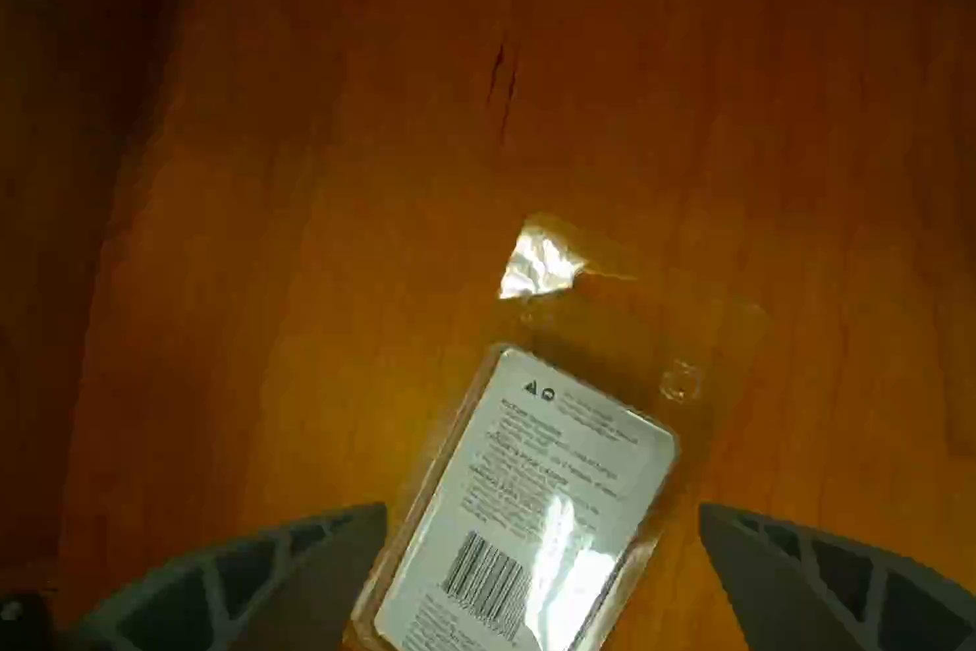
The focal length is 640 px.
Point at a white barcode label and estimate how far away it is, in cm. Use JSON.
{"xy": [556, 470], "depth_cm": 17.3}
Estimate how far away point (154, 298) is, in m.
0.237
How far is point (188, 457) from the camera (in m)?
0.230
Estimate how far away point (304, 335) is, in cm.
21.7
